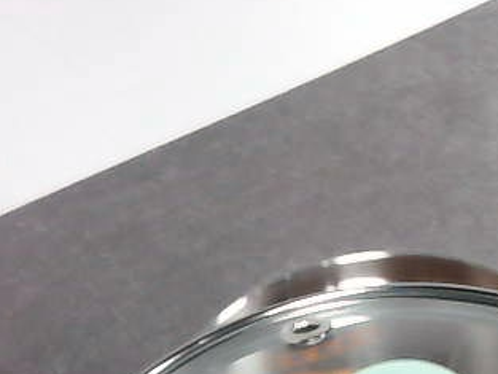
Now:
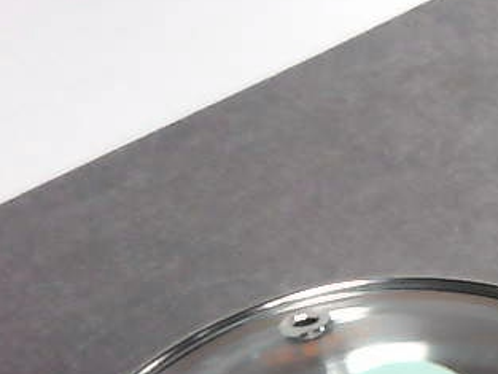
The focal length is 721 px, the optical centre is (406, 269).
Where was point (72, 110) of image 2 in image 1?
[115, 115]
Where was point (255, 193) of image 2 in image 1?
[267, 189]
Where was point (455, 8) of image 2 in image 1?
[445, 38]
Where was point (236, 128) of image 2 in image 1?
[251, 135]
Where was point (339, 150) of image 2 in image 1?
[339, 155]
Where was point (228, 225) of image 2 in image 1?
[244, 213]
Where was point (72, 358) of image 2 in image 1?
[117, 313]
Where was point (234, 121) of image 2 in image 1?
[250, 129]
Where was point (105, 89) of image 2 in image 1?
[143, 99]
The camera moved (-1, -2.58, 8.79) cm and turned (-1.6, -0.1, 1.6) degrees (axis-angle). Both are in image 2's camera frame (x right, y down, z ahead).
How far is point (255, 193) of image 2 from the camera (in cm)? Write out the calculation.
Same point in image 1: (267, 189)
Lens distortion: small
Corrected for the turn = (267, 189) rotated by (1.6, 0.1, -1.6) degrees = (265, 172)
Parallax in y = 172 - 193 = -21 px
Pixels from centre = 172 - 269 = -97 px
Depth = (focal length * move down - pixels from centre * move ahead) / parallax = (721 * (-2.58) - (-97) * 8.79) / (-21) = (-1860.18 - (-852.63)) / (-21) = -1007.55 / (-21) = 48.0 cm
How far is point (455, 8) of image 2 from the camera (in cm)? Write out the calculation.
Same point in image 1: (445, 38)
Lens distortion: small
Corrected for the turn = (445, 38) rotated by (1.6, 0.1, -1.6) degrees = (440, 15)
Parallax in x = 440 - 455 = -15 px
Pixels from centre = 440 - 406 = 34 px
Depth = (focal length * move right - pixels from centre * move ahead) / parallax = (721 * (-1) - 34 * 8.79) / (-15) = (-721 - 298.86) / (-15) = -1019.86 / (-15) = 68.0 cm
